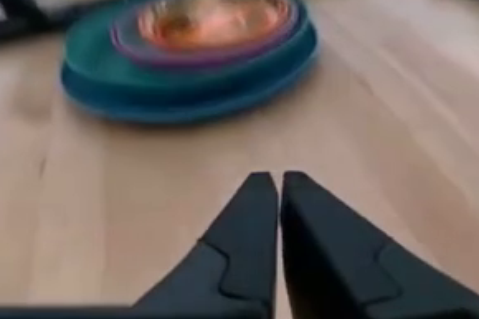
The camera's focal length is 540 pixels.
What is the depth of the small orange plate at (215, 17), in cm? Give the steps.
Physical span ≈ 15.3 cm
Edge pixels: (139, 29), (291, 5)
Apparent span = sqrt((291 - 139)^2 + (29 - 5)^2) = 154 px
Distance from the camera = focal length * physical span / apparent span = 540 * 15.3 / 154 = 53.6 cm
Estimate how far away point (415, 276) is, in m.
0.065
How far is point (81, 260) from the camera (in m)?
0.337
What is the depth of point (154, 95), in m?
0.453
